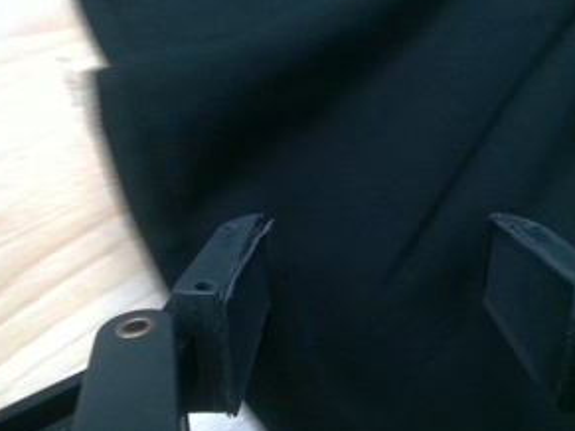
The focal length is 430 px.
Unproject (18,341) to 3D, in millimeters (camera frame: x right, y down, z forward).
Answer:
(-77, 36, 132)

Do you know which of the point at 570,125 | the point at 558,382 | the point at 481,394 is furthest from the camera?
the point at 570,125

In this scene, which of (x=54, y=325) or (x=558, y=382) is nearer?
(x=558, y=382)

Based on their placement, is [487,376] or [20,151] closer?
[487,376]

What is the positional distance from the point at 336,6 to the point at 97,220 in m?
0.109

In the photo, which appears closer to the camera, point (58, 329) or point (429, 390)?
point (429, 390)

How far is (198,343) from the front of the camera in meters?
0.069

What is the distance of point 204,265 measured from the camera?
7.8 cm

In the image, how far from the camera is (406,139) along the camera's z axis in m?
0.130

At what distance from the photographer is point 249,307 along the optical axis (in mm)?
81

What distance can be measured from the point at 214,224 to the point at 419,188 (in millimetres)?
58

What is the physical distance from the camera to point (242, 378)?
0.248 ft

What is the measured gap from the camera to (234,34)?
0.153 meters

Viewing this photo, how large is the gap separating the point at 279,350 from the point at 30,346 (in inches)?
3.10

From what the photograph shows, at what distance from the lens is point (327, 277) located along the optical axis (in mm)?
105

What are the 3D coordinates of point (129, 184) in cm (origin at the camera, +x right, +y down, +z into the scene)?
(-4.5, -0.9, 12.9)

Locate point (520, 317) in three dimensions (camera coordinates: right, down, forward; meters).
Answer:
(0.045, 0.020, 0.077)

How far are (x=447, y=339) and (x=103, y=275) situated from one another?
0.102 m

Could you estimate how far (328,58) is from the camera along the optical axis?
0.469 ft

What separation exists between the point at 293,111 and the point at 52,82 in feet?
0.333

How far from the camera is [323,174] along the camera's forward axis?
12.6 centimetres

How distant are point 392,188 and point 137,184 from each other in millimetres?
72

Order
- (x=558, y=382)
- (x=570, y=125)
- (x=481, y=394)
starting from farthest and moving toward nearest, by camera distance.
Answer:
(x=570, y=125), (x=481, y=394), (x=558, y=382)
